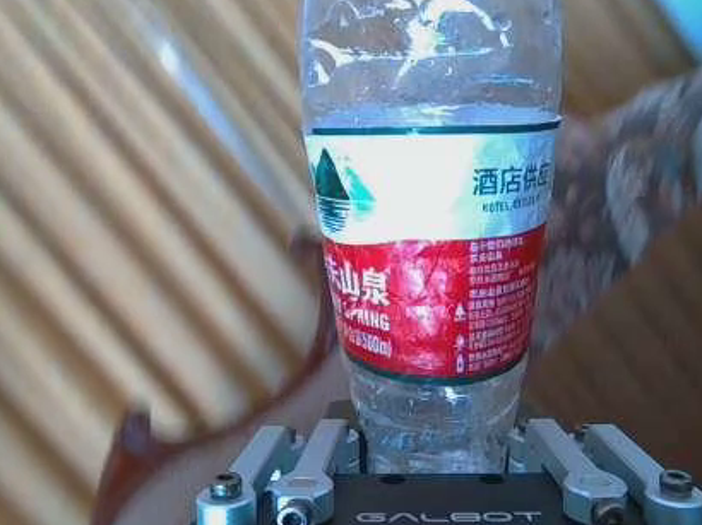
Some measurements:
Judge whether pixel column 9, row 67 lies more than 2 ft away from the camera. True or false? True.
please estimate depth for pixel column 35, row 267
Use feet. 5.2 ft.
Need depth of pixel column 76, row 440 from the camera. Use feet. 5.0 ft.
